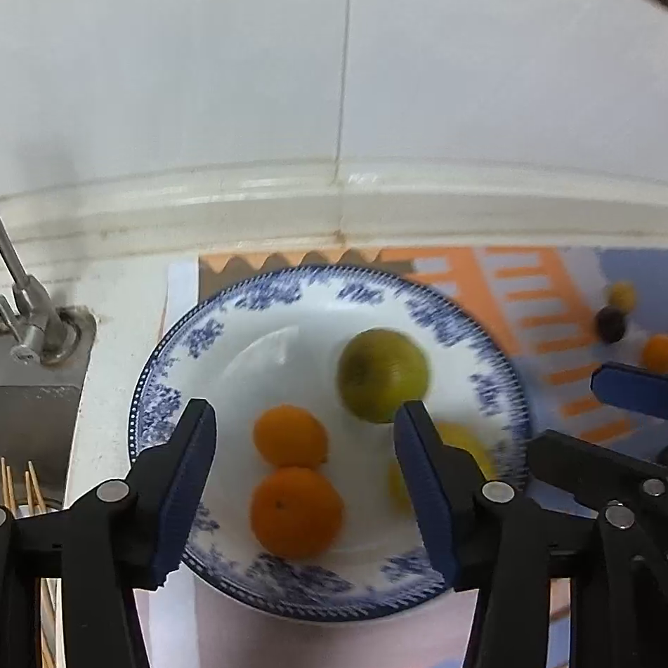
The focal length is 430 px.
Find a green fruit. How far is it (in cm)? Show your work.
Location: (381, 369)
Edge pixels: (343, 401), (417, 346)
Size in pixels = √((417 − 343)² + (401 − 346)²) = 92 px
True size ≈ 4.6 cm
Depth = focal length × true size / size in pixels = 430 × 4.6 / 92 = 21.5 cm
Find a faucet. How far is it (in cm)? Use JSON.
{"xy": [46, 338], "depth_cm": 26.3}
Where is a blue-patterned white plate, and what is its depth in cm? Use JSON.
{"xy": [265, 344], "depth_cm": 26.1}
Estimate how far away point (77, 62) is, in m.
0.226
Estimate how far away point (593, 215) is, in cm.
35.5
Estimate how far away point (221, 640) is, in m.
0.146
